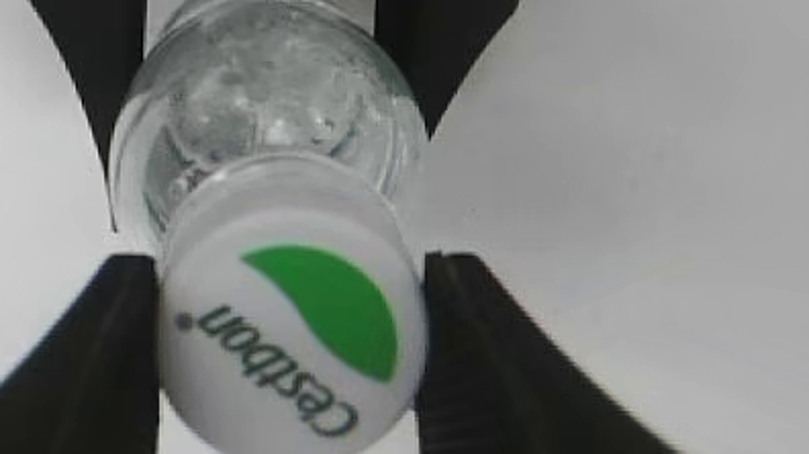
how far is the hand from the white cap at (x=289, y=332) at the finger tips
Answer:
Approximately 1.3 centimeters
